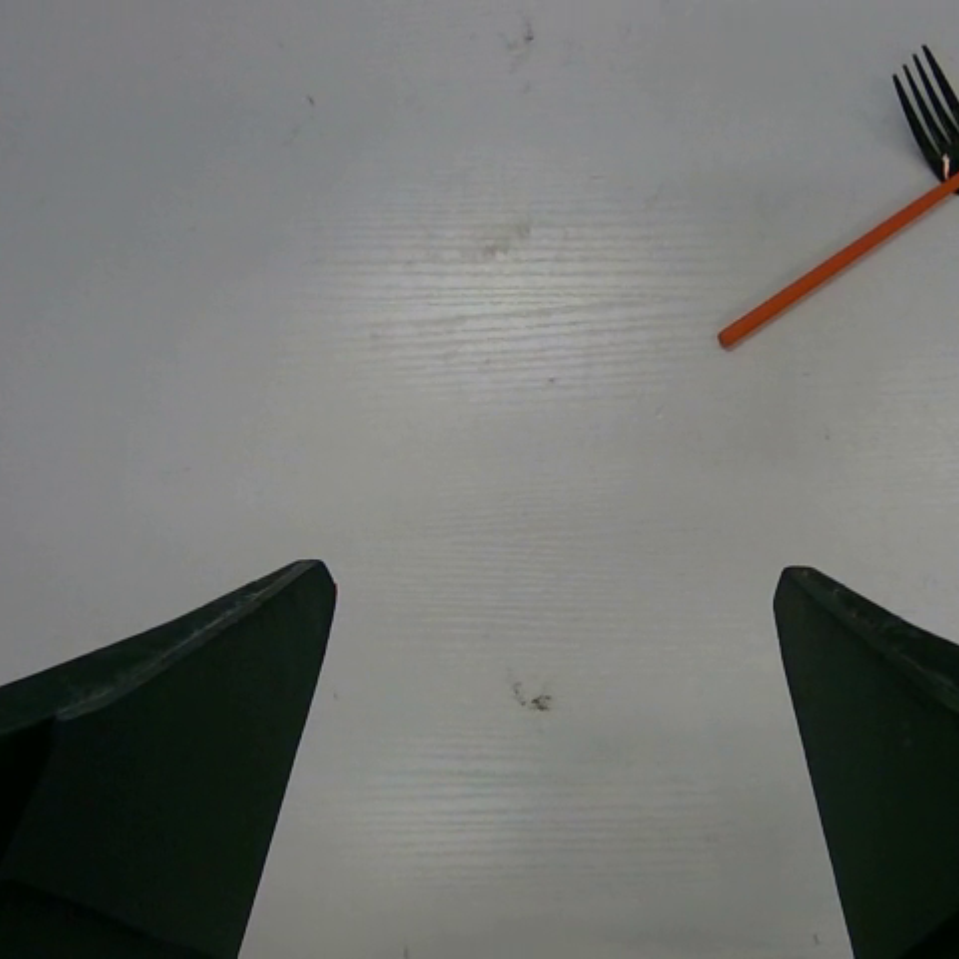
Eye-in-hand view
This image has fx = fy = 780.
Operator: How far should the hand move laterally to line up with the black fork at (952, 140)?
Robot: Something like 6.0 in right.
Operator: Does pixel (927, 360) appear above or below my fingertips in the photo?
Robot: Pixel (927, 360) appears above the fingertips in the photo.
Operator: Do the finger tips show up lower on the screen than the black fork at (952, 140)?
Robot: Yes.
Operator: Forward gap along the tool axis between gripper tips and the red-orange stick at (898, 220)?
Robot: Estimated 7.8 in.
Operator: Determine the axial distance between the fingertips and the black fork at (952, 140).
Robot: Estimated 8.7 in.
